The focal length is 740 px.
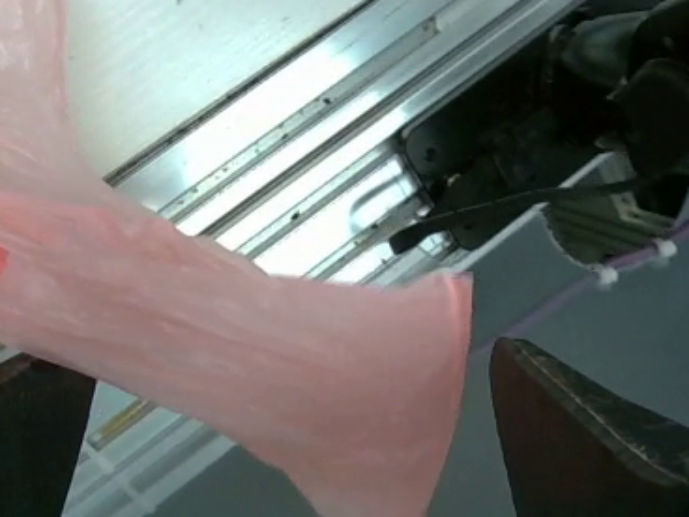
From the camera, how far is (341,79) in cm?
33.0

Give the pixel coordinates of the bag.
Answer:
(293,358)

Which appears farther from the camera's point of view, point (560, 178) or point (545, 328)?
point (545, 328)

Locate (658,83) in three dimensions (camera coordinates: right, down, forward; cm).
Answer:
(10.7, -6.0, 25.4)

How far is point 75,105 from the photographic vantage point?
0.949ft

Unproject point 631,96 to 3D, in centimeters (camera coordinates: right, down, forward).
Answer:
(10.4, -5.8, 27.0)

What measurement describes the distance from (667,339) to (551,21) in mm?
200

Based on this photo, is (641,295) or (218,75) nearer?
(218,75)

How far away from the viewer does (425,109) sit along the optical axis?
34.5cm

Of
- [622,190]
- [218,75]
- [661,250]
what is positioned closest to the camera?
[218,75]

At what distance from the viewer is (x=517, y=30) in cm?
34.9

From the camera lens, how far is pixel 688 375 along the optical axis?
0.44 metres

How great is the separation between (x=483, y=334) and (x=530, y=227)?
0.06 m

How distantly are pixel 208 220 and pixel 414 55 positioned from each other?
12.0 centimetres

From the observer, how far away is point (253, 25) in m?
0.31

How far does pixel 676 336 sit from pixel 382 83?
0.776ft

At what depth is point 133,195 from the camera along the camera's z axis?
0.31 meters

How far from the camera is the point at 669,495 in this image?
76 millimetres
